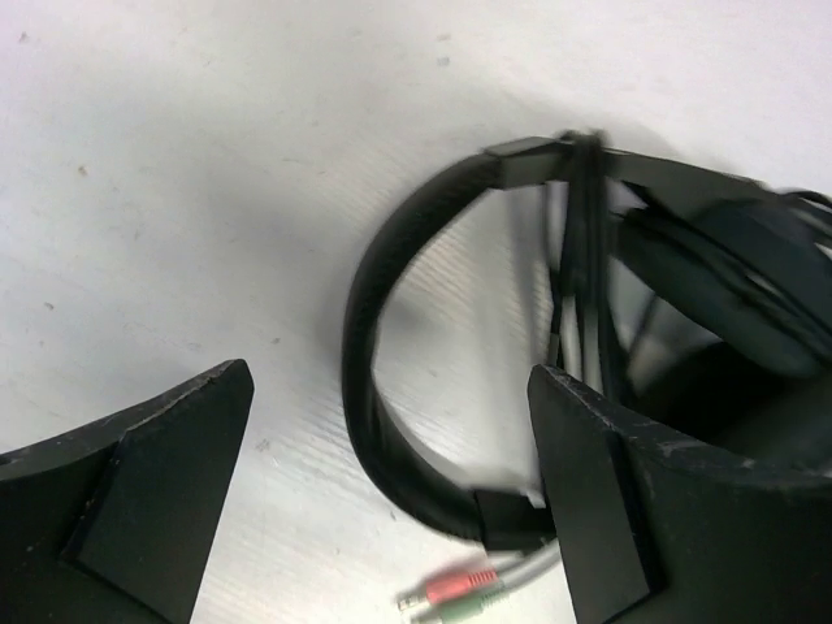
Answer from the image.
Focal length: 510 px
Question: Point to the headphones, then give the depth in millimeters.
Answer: column 360, row 338, 201 mm

